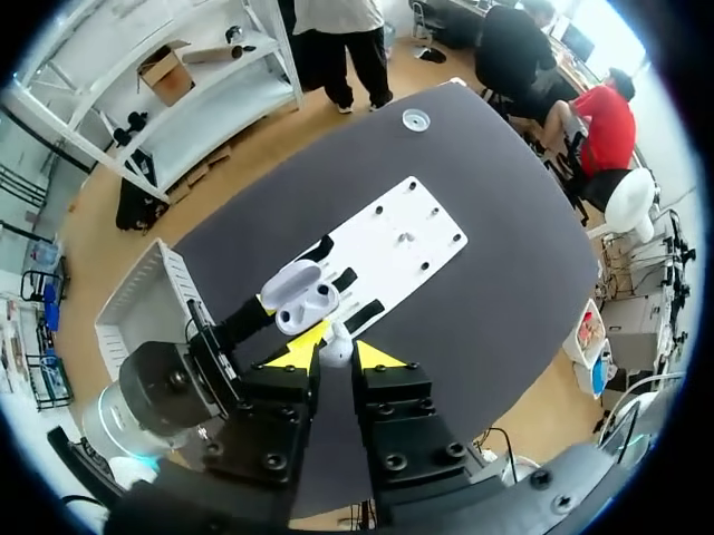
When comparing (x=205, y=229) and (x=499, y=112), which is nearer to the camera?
(x=205, y=229)

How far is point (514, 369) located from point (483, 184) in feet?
1.237

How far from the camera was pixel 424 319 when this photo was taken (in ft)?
1.184

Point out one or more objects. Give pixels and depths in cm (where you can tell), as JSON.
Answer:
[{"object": "small white earbud", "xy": [336, 351]}, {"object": "open case", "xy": [298, 302], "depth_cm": 16.4}]

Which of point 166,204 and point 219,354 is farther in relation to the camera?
point 166,204

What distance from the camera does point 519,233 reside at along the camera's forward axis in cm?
38.0

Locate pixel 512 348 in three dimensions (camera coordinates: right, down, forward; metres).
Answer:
(0.320, 0.167, 0.339)

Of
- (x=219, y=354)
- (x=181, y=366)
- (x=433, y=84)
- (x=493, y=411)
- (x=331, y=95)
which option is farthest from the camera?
(x=433, y=84)

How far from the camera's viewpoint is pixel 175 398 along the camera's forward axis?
0.108m

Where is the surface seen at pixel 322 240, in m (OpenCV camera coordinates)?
(-0.031, -0.030, 0.356)

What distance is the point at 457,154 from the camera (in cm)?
42.0

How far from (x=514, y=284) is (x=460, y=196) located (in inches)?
7.93

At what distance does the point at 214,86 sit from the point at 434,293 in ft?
6.153

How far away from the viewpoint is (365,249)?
1.256ft

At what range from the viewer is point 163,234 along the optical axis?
1.236 meters

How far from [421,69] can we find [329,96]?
0.988 m

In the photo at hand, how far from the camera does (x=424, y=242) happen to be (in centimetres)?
38.1

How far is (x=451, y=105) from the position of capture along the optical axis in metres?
0.452
